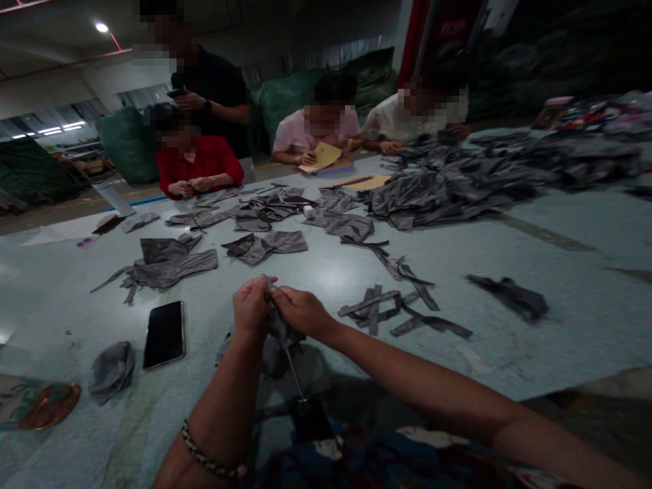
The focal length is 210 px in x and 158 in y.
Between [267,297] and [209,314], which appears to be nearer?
[267,297]

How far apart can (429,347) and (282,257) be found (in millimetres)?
375

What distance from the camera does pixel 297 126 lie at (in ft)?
3.670

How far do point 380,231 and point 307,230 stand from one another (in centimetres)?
21.4

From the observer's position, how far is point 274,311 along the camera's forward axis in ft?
0.993

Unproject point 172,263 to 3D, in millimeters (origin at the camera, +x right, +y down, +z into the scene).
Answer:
(-467, 82, 549)

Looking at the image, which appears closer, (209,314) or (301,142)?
(209,314)

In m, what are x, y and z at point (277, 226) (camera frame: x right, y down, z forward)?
(-0.168, -0.082, 0.711)

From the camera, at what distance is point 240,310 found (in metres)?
0.280

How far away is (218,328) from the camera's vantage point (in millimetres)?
400

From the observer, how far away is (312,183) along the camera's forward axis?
1.034 m

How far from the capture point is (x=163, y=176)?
94.7 cm

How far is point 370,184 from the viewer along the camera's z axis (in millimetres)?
925

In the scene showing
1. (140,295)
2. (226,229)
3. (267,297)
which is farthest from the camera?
(226,229)

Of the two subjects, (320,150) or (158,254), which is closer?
(158,254)

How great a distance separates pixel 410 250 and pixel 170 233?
2.614 feet

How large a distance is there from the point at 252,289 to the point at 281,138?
1.275m

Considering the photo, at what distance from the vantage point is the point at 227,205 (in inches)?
34.68

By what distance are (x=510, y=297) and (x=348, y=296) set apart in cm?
27.2

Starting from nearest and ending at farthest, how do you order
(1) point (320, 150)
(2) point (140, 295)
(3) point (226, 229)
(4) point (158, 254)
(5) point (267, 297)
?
(5) point (267, 297) → (2) point (140, 295) → (4) point (158, 254) → (3) point (226, 229) → (1) point (320, 150)

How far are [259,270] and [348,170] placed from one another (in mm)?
913

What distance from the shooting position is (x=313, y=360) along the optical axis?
1.215 ft

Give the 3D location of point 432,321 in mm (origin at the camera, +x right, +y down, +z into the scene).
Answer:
(179, 179, 439)
